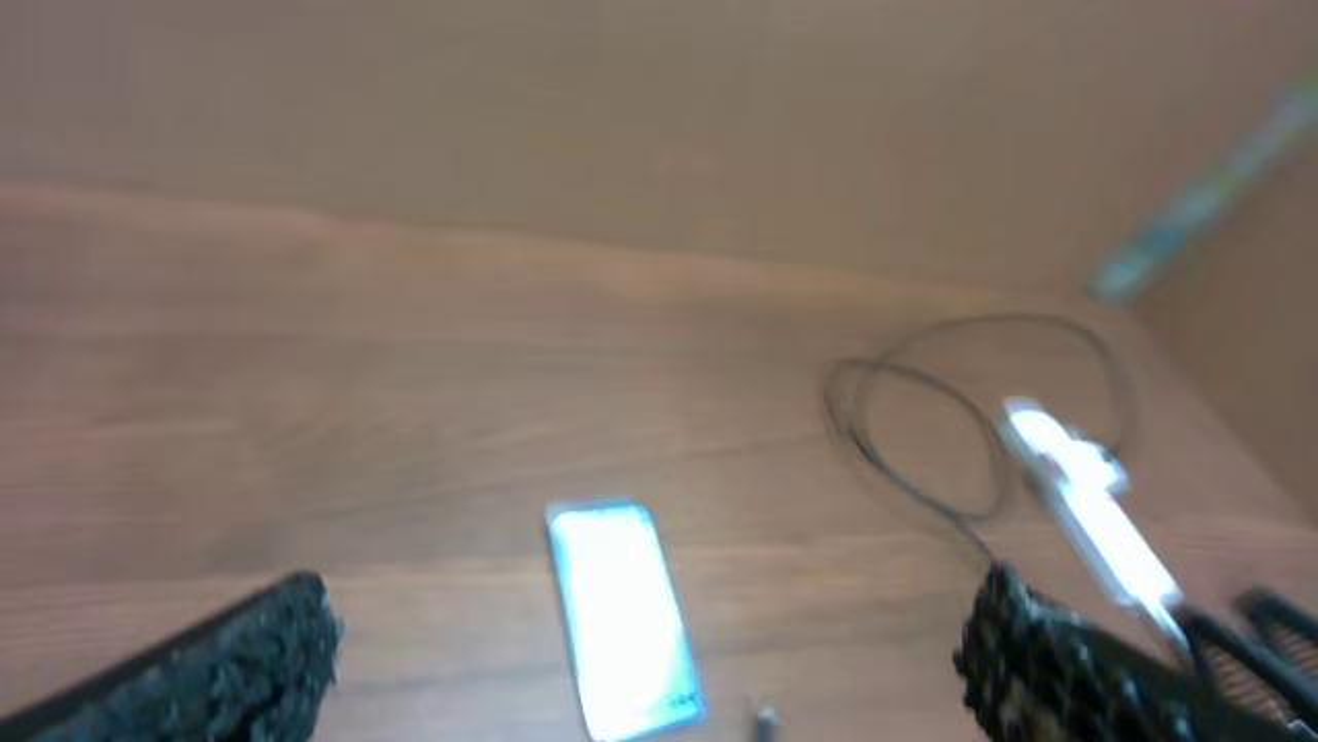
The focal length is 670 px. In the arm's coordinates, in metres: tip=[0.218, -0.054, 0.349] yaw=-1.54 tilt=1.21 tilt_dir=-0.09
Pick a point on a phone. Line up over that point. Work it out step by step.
Phone: at (639, 681)
Going straight down, the gripper lands: below the picture
Offset right in the picture ≈ 0.104 m
Offset up in the picture ≈ 0.108 m
Picture right, in the arm's axes = (cos(yaw), sin(yaw)) = (cos(-1.54), sin(-1.54)) = (0.031, -1.000)
Picture up, in the arm's axes = (-sin(yaw), cos(yaw)) = (1.000, 0.031)
Move = offset right × picture right + offset up × picture up = 0.104 × (0.031, -1.000) + 0.108 × (1.000, 0.031) = (0.111, -0.101) m
Goal = tip + move = (0.218, -0.054) + (0.111, -0.101) = (0.329, -0.155) m
Distance to move = √(0.111² + (-0.101)²) = 0.150 m
Lined up to begin with (within 0.02 m)? 0.150 ≥ 0.02, so no
